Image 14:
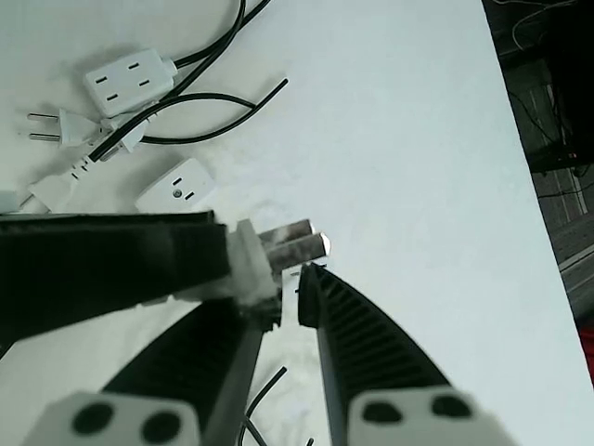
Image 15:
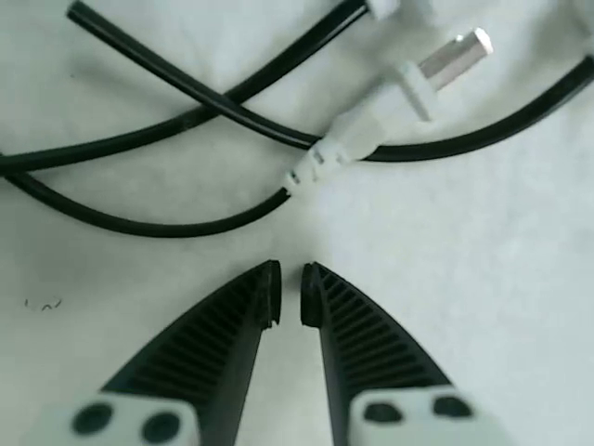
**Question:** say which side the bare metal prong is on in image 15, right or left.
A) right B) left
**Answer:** A)

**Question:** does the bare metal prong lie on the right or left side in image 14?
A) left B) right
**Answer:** A)

